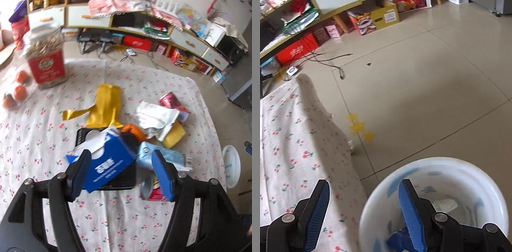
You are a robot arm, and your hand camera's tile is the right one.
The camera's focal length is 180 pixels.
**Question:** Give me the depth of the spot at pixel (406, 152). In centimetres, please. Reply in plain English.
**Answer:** About 58.5 cm from the camera.

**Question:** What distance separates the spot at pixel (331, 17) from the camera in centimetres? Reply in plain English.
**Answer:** Maybe 97.3 cm.

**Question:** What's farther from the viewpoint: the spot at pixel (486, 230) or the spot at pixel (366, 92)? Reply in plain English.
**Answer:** The spot at pixel (366, 92).

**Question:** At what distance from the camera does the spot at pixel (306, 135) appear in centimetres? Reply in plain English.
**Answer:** Its depth is about 30.3 cm.

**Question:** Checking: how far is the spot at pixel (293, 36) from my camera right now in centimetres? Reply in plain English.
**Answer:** That's 93.6 cm.

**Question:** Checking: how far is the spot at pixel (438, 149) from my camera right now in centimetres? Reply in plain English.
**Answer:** The camera is 57.2 cm from the spot at pixel (438, 149).

